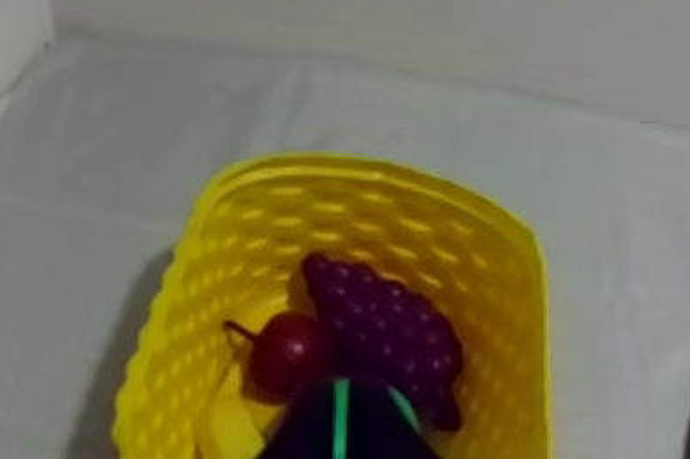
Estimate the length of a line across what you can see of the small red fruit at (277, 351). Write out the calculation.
Actual span: about 4.6 cm
Edges: (249, 365), (322, 331)
Apparent span = sqrt((322 - 249)^2 + (365 - 331)^2) = 81 px
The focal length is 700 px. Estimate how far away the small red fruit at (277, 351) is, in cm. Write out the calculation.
Distance from the camera = focal length * actual span / apparent span = 700 * 4.6 / 81 = 39.8 cm
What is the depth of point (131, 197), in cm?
52.0
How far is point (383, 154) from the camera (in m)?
0.567
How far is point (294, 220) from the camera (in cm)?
42.0
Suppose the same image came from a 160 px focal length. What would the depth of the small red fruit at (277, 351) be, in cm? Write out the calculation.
Distance from the camera = focal length * actual span / apparent span = 160 * 4.6 / 81 = 9.1 cm
